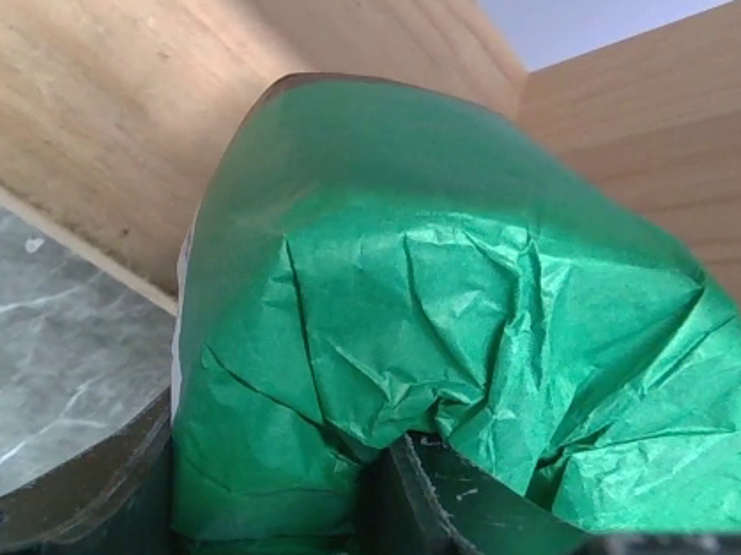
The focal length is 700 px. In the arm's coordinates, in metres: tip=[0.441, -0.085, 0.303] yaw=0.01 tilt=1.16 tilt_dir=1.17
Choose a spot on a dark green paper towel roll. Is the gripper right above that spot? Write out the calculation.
Dark green paper towel roll: at (402, 271)
Going straight down, the gripper lands at: (292, 397)
Offset right in the image: about -0.025 m (measured parallel to the ground, though from here the point appears right of the landing spot)
Offset up in the image: about 0.018 m
Image right, in the arm's axes = (cos(yaw), sin(yaw)) = (cos(0.01), sin(0.01)) = (1.000, 0.010)
Image up, in the arm's axes = (-sin(yaw), cos(yaw)) = (-0.010, 1.000)
Move = offset right * image right + offset up * image up = -0.025 * (1.000, 0.010) + 0.018 * (-0.010, 1.000) = (-0.025, 0.018) m
Target = tip + move = (0.441, -0.085) + (-0.025, 0.018) = (0.416, -0.067) m
Distance to move = sqrt((-0.025)^2 + 0.018^2) = 0.031 m
Lined up (within 0.02 m)? 0.031 >= 0.02, so no
